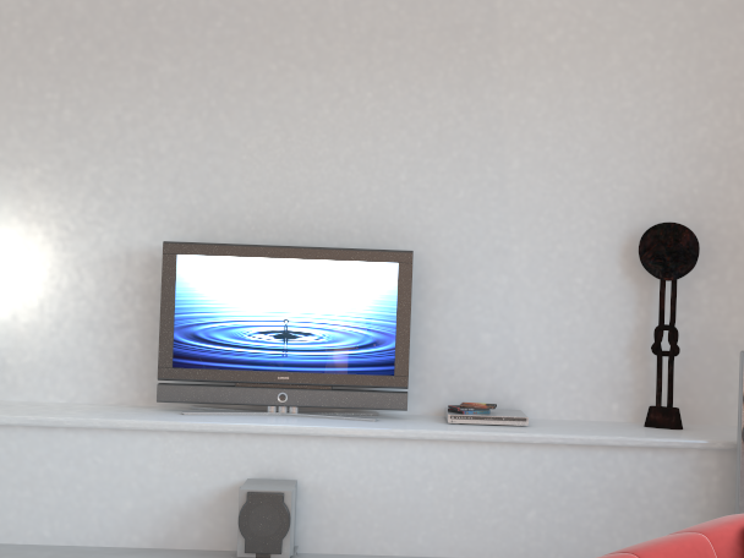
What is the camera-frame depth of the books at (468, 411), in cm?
590.7
